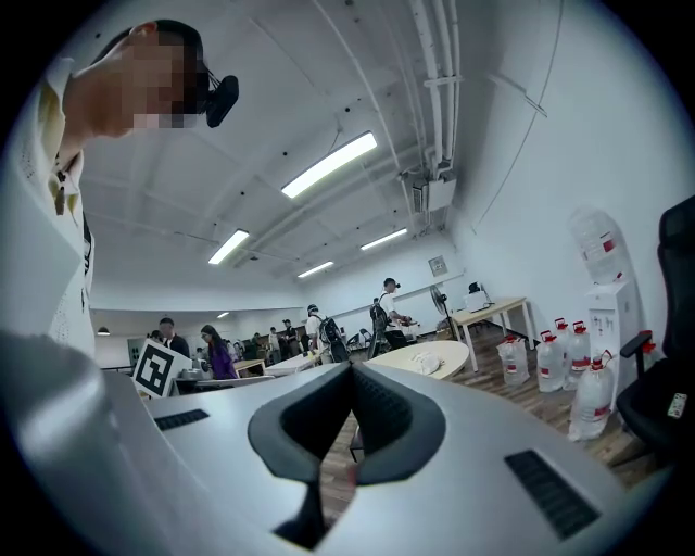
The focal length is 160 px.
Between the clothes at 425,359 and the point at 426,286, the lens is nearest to the clothes at 425,359.
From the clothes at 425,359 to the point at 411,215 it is 395 centimeters.
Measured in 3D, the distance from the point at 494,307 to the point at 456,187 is 291 centimeters.
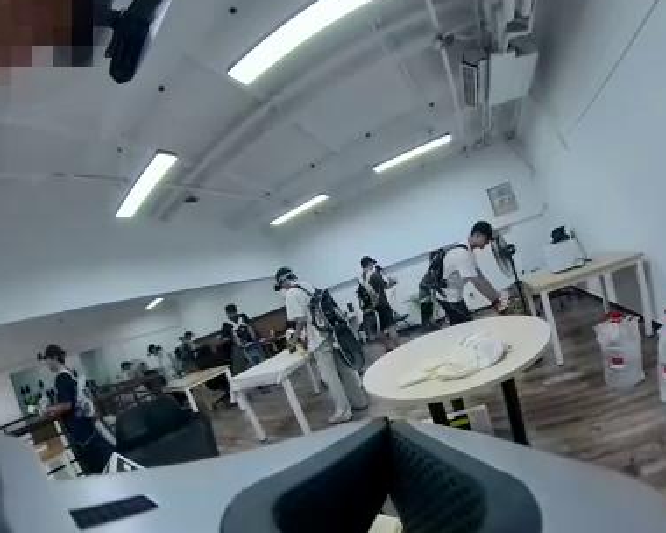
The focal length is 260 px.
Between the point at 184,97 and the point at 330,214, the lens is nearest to the point at 184,97.
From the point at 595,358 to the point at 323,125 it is 486 centimeters.
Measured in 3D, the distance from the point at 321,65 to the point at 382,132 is 206 centimeters.
